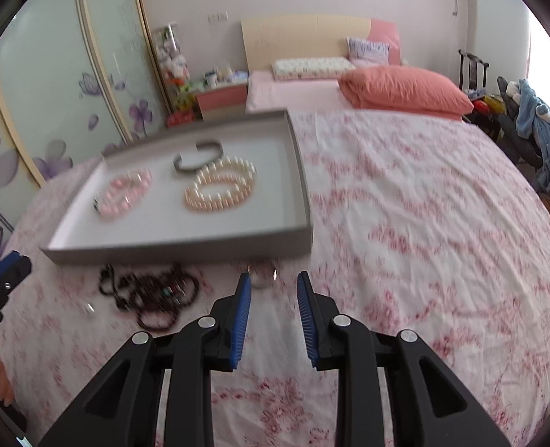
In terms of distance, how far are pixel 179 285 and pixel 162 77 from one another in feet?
7.690

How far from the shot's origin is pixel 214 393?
10.5 centimetres

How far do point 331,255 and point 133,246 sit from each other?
15.0cm

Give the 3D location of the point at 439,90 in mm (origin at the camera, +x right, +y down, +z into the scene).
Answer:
(833, -676, 741)

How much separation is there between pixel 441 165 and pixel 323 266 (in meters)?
0.215

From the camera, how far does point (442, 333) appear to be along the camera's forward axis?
0.350 feet

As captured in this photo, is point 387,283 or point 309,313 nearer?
point 309,313

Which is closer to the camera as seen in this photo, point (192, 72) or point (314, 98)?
point (314, 98)

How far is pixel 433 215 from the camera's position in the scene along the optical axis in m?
0.172

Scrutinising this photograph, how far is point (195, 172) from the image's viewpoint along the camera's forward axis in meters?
0.243

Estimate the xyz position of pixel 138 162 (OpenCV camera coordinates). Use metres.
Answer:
(-0.214, -0.096, 0.291)

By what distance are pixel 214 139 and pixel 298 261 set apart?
0.706 ft

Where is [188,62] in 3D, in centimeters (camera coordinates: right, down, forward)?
(-80.9, -151.4, 157.6)

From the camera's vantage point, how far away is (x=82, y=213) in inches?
9.31

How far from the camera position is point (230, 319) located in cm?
7.9

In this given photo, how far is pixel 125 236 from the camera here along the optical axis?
0.196 meters

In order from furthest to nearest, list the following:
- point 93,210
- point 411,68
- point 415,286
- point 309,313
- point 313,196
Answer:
point 411,68 → point 93,210 → point 313,196 → point 415,286 → point 309,313

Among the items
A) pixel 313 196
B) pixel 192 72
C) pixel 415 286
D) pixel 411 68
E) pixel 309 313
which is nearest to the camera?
pixel 309 313

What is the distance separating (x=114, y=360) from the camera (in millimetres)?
49

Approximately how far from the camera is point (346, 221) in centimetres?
18.0

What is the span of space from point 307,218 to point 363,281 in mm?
60

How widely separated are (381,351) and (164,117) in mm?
2365

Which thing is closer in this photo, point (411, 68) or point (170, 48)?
point (411, 68)
